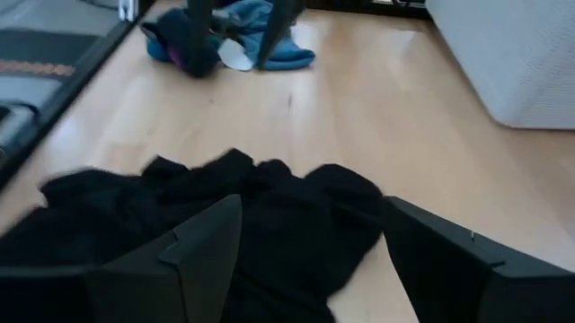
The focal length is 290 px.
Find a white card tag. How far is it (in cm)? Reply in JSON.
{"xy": [234, 58], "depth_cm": 39.6}
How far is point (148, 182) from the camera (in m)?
0.212
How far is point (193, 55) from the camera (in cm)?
34.8
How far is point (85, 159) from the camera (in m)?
0.268
